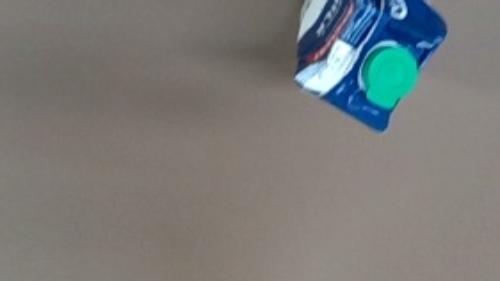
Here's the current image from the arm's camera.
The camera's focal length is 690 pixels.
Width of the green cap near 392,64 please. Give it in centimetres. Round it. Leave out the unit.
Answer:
3
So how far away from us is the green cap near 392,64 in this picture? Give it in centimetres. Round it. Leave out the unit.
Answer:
39
